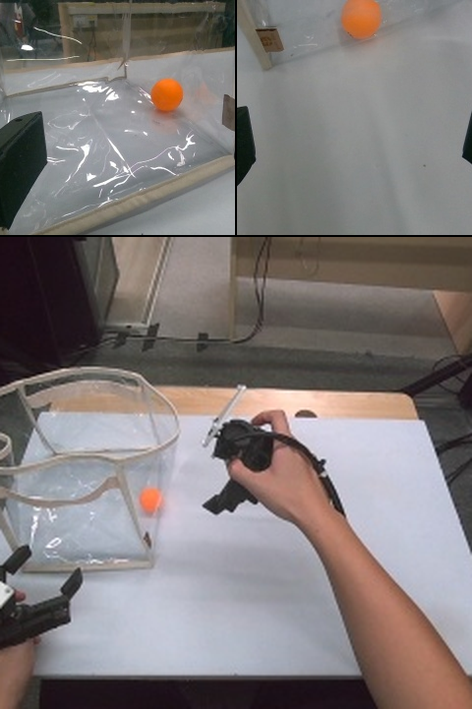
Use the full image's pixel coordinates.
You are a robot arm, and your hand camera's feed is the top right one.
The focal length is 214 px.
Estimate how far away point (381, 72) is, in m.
0.227
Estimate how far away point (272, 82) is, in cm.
23.2
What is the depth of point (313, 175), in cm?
21.5
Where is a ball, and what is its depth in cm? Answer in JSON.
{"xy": [360, 18], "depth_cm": 20.0}
